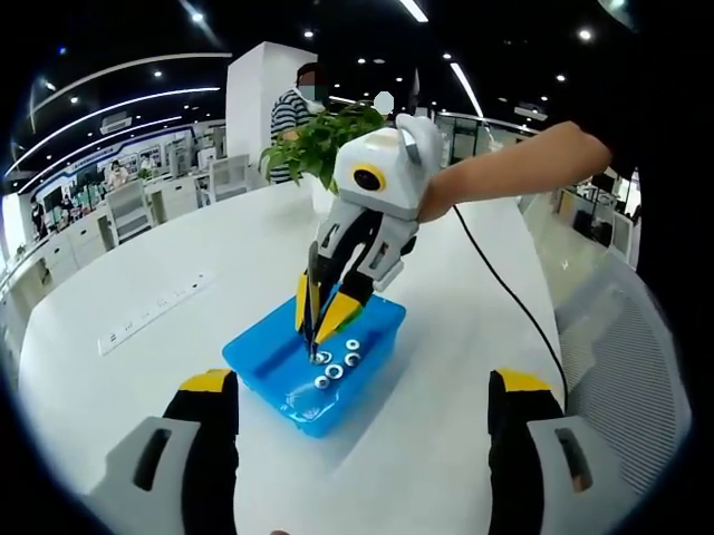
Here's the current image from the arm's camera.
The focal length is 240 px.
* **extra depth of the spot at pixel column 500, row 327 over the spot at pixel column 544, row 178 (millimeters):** 102
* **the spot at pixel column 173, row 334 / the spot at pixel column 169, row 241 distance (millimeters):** 447
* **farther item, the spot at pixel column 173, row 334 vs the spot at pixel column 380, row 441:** spot at pixel column 173, row 334
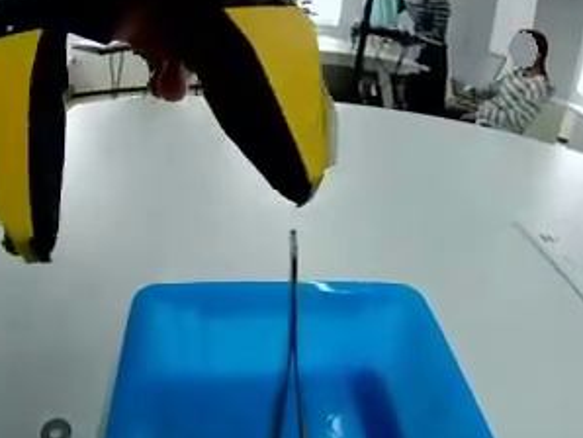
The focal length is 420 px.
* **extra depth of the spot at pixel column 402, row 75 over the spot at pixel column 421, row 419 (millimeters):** 2109
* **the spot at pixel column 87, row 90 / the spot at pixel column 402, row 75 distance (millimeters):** 3337
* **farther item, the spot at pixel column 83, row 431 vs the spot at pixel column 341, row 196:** spot at pixel column 341, row 196
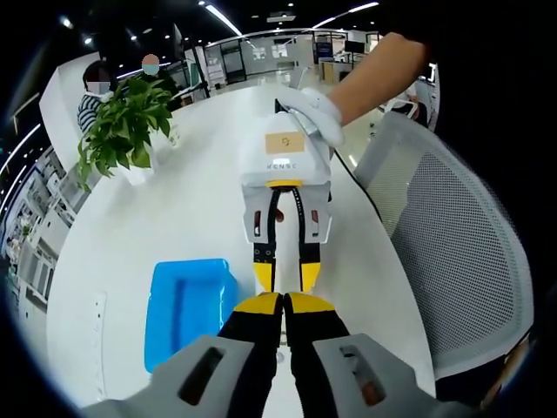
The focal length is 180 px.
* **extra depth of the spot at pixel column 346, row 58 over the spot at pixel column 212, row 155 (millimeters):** 3033
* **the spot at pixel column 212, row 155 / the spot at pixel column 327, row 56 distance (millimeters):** 6014
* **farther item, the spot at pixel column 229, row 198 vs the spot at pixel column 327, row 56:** spot at pixel column 327, row 56
